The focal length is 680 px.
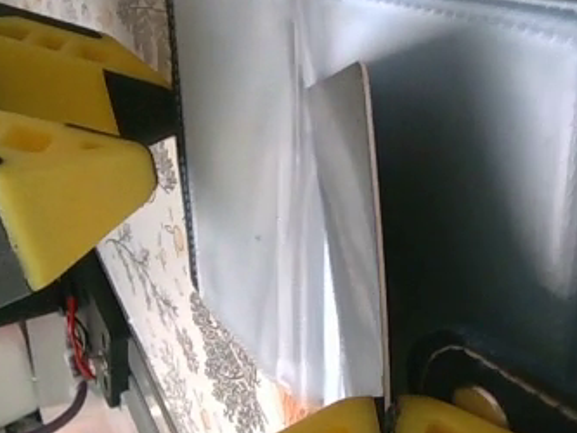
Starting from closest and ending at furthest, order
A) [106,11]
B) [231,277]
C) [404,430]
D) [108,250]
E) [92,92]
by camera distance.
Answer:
[404,430]
[231,277]
[92,92]
[106,11]
[108,250]

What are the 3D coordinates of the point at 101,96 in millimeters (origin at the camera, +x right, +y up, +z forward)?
(-55, 36, 209)

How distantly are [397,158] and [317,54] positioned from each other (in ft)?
0.089

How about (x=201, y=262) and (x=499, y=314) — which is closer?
(x=499, y=314)

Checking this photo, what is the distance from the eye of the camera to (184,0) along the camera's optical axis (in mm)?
166

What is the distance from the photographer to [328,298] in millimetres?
138

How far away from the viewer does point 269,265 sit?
0.159 m

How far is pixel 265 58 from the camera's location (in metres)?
0.139

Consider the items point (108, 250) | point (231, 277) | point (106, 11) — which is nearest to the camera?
point (231, 277)

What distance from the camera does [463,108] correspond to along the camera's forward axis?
9.0 cm

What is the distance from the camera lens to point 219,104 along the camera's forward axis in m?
0.162

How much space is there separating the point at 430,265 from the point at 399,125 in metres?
0.023

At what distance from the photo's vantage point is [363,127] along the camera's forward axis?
9.0cm

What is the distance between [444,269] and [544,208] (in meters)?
0.024

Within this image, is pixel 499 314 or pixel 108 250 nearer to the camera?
pixel 499 314

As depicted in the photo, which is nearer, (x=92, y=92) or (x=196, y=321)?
(x=92, y=92)

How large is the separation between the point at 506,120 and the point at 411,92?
0.020 m

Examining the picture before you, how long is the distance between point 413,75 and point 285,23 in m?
0.039

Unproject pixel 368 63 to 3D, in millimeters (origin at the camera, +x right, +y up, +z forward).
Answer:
(13, 25, 107)

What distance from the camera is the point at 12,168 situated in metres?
0.158

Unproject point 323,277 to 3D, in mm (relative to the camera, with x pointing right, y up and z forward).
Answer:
(7, -12, 137)

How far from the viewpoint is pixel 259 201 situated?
156 millimetres
